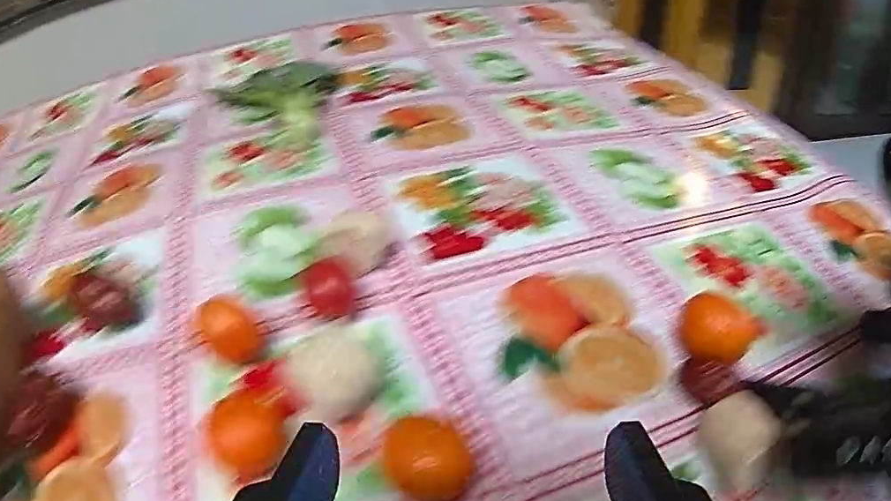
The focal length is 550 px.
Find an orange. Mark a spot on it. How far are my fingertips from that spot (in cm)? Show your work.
Where the fingertips would meet: at (469, 434), depth ≈ 13.1 cm
Orange: at (426, 456), depth ≈ 17.6 cm
Ahead = object depth − fingertip depth = 17.6 − 13.1 = 4.5 cm
Right of the fingertips ≈ -1.5 cm
Down from the fingertips ≈ 2.0 cm
Straight-line distance = √(ahead² + right² + down²) = √(4.5² + (-1.5)² + 2.0²) = 5.1 cm
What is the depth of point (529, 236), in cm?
31.0
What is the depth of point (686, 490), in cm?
8.8
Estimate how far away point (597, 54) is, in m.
0.577
